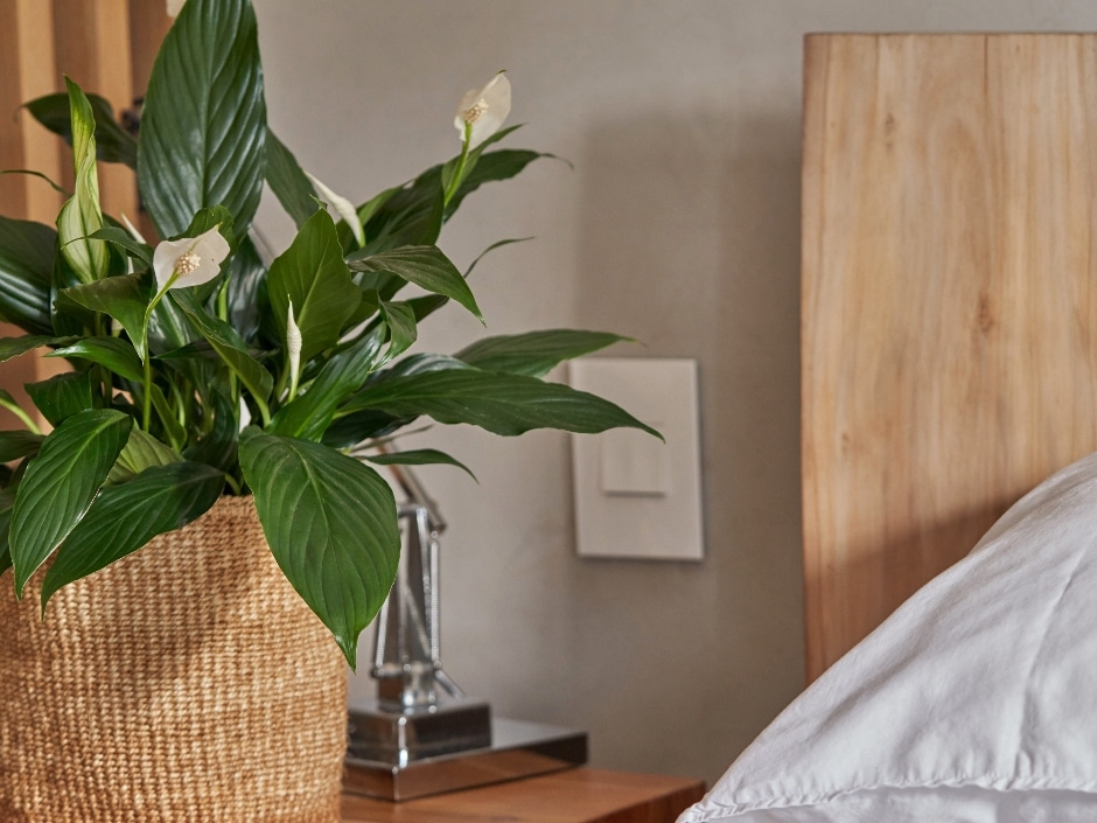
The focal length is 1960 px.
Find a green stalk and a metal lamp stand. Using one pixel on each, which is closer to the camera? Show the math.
Green stalk: at (460, 166), depth ≈ 94.6 cm
Metal lamp stand: at (430, 701), depth ≈ 114.2 cm
Compare the depths: 94.6 < 114.2
Closer to the camera: green stalk
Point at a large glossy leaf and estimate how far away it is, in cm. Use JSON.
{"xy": [493, 402], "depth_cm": 93.5}
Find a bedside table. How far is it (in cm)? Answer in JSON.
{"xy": [543, 799], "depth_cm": 109.3}
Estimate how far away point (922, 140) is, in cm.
104.1
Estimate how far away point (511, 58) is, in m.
1.222
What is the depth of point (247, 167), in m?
0.968
